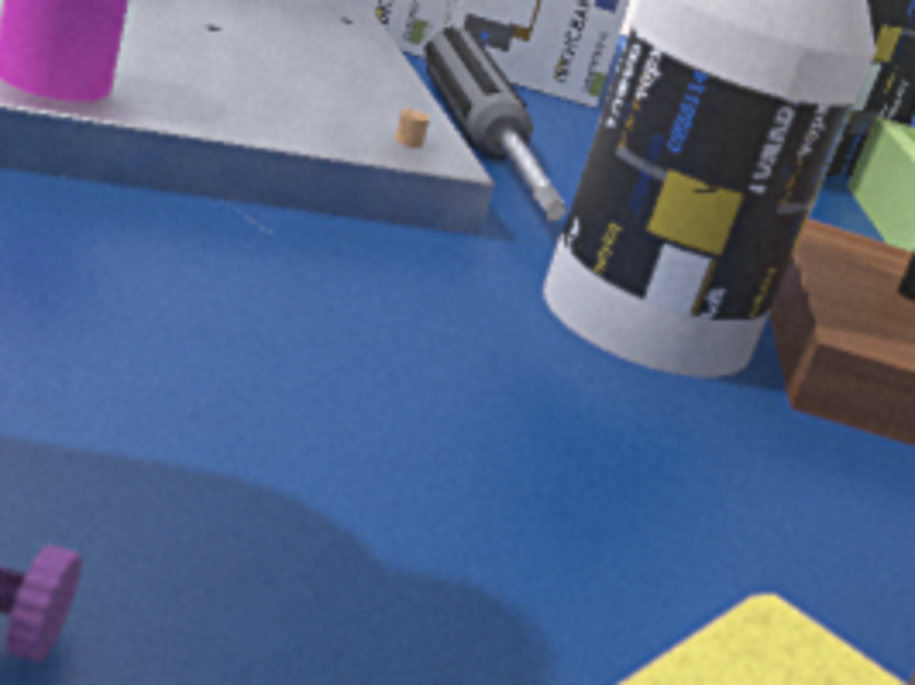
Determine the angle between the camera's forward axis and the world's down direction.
64°

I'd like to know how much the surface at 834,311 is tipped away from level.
1°

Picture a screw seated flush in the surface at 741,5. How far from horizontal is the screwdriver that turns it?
30°

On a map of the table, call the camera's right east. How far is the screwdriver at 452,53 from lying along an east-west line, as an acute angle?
77°

